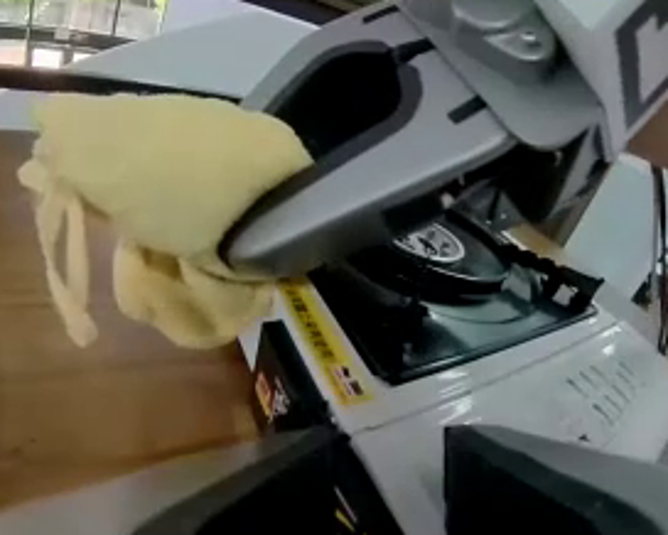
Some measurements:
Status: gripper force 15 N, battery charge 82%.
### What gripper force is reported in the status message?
The reported gripper force is 15 N.

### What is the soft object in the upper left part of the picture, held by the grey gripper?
A cloth

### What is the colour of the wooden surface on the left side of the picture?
The wooden surface is brown.

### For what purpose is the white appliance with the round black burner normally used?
Cooking or heating food

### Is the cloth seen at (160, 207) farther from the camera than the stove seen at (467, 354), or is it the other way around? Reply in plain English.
Farther: the stove

